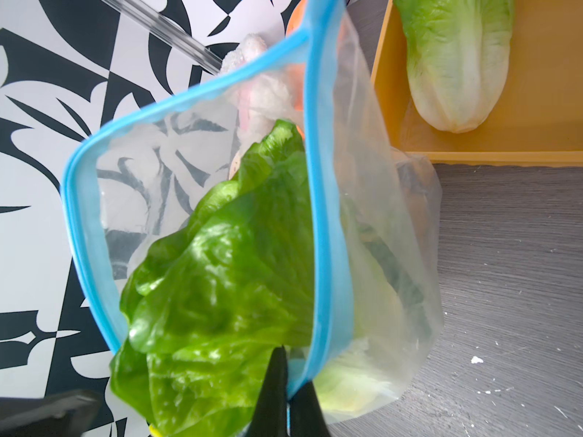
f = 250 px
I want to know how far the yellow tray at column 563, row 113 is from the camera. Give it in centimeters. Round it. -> 24 centimeters
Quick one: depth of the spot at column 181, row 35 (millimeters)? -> 622 millimeters
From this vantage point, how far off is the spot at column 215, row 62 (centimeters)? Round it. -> 69 centimeters
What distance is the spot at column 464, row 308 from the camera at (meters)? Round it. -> 0.28 meters
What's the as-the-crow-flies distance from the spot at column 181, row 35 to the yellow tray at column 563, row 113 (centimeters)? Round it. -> 74 centimeters
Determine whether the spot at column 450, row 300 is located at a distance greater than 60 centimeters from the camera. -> nope
